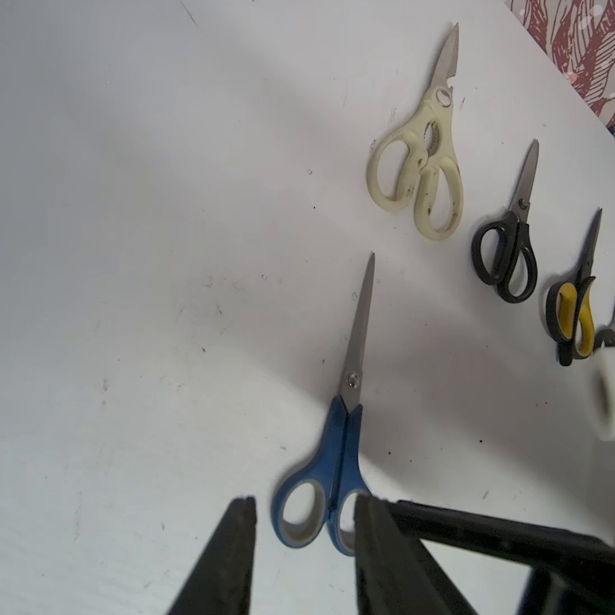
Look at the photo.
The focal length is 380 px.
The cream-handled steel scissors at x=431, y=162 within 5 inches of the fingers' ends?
no
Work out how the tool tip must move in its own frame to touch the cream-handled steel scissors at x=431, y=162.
right by 3.8 inches, up by 1.7 inches, forward by 9.7 inches
